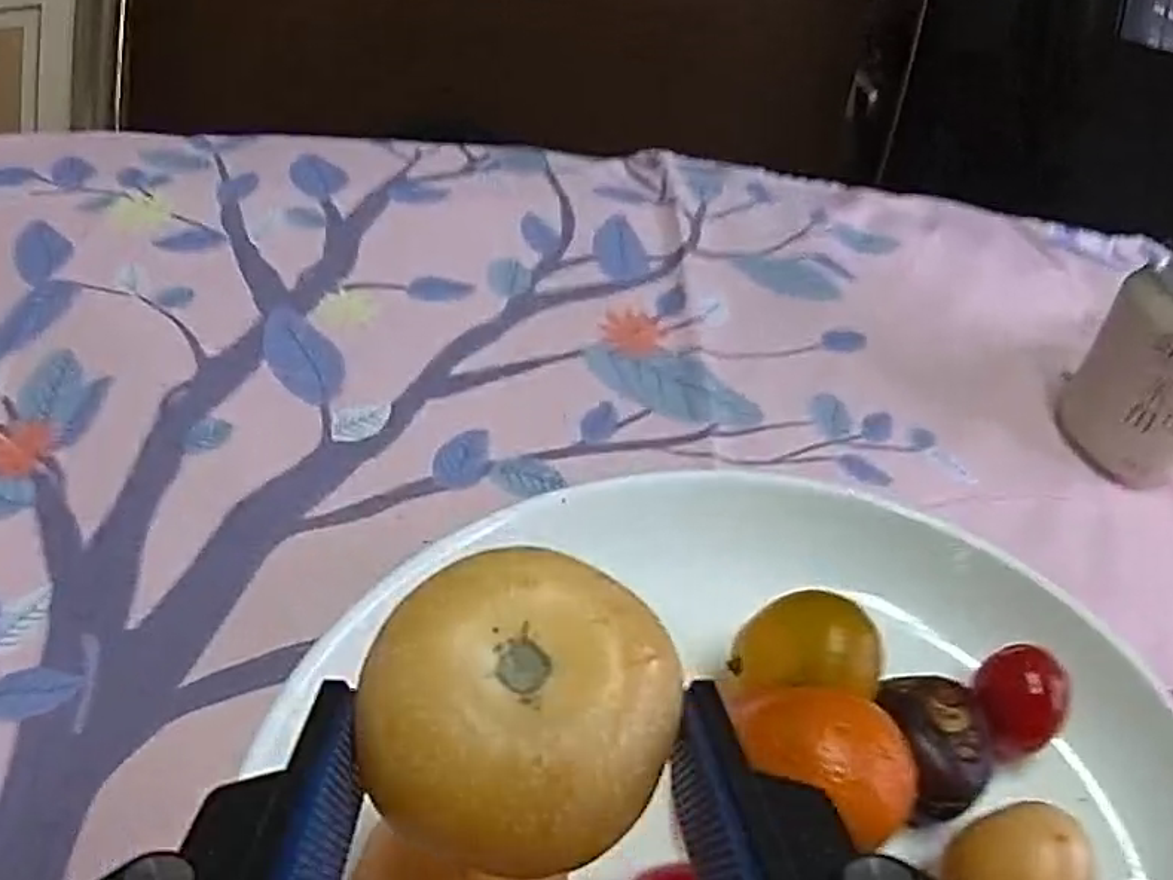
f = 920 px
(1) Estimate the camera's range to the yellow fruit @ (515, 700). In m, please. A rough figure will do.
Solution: 0.10 m
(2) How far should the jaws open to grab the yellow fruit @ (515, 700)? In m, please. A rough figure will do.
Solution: 0.04 m
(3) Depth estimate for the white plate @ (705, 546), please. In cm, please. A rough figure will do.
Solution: 25 cm
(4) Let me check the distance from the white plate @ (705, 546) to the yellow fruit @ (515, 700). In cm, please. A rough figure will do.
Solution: 15 cm
